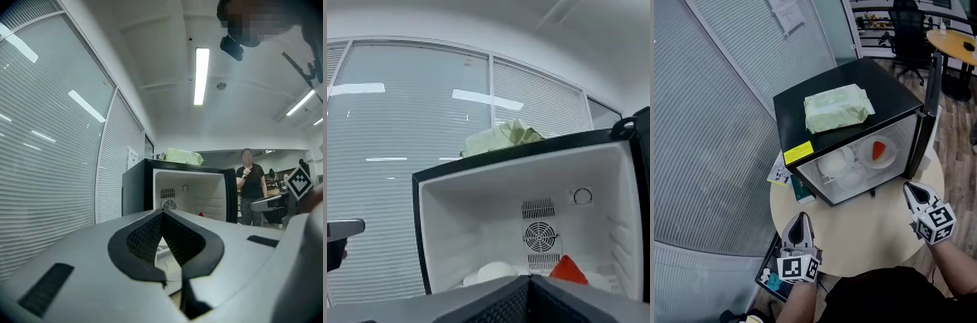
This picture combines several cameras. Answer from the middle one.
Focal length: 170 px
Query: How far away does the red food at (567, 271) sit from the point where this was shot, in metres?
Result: In camera coordinates, the red food at (567, 271) has a depth of 0.225 metres.
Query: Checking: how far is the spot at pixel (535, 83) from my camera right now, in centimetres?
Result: The depth of the spot at pixel (535, 83) is 153.6 centimetres.
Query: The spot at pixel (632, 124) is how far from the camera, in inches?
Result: The depth of the spot at pixel (632, 124) is 6.7 inches.
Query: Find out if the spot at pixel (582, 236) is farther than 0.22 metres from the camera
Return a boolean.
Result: true
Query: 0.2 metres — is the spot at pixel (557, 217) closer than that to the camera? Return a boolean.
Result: false
